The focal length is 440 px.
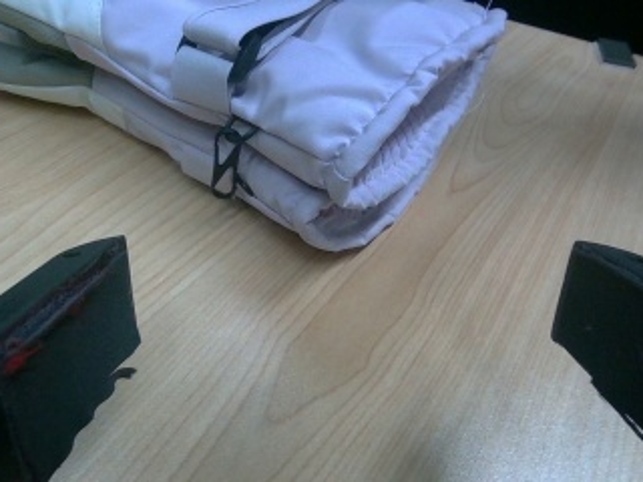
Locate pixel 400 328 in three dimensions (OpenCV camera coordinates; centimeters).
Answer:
(2.6, 2.9, 14.5)

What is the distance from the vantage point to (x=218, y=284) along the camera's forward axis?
0.494 feet

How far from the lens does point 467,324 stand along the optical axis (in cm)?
14.9

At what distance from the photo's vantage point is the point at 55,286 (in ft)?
0.21

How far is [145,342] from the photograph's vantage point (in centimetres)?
13.2

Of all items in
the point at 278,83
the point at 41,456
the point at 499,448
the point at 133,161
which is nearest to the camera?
the point at 41,456

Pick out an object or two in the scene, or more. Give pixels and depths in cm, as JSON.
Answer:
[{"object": "gloves", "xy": [278, 111], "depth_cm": 14.3}]

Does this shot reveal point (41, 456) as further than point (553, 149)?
No

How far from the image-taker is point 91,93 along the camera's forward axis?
202 millimetres

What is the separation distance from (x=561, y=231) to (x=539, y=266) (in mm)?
27

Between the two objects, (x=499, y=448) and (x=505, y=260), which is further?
(x=505, y=260)

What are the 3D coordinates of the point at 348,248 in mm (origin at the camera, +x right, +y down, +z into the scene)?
(10, 3, 168)

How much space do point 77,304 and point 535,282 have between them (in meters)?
0.15

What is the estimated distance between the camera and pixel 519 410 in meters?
0.13

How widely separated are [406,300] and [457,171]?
0.281ft

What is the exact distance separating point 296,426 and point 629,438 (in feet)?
0.31

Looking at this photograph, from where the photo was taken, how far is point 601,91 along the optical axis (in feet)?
0.93

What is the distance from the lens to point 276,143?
5.81 inches
